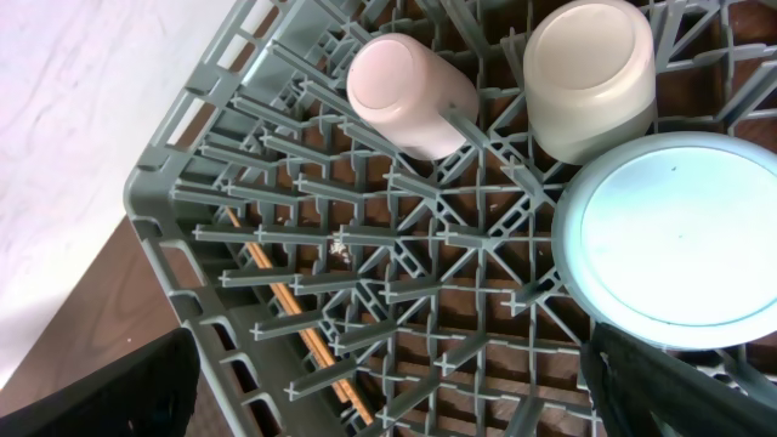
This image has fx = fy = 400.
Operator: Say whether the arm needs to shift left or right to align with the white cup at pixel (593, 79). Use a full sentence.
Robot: The white cup at pixel (593, 79) is positioned to the gripper's right.
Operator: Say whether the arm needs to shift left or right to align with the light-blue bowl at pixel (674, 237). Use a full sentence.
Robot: The light-blue bowl at pixel (674, 237) is positioned to the gripper's right.
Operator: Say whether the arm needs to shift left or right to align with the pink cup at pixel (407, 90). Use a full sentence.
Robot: The pink cup at pixel (407, 90) is positioned to the gripper's right.
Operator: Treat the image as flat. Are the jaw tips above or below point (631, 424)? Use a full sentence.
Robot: The jaw tips appear above point (631, 424) in the image.
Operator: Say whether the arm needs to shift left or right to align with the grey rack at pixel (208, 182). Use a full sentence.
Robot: The grey rack at pixel (208, 182) is positioned to the gripper's left.
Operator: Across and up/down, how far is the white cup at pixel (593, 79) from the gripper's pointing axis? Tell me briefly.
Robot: The gripper should go 9.9 cm right and 5.3 cm up.
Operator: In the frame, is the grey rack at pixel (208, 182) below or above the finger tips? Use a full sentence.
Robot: The grey rack at pixel (208, 182) appears above the finger tips in the frame.
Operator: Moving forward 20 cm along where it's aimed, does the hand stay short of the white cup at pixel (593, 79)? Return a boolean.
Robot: false
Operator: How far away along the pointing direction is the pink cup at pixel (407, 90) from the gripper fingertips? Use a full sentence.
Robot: The approach depth from the fingertips to the pink cup at pixel (407, 90) is about 17.4 cm.
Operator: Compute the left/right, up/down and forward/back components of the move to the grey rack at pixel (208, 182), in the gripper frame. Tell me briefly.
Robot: Go 20.2 cm left, 7.7 cm down and 34.5 cm forward.
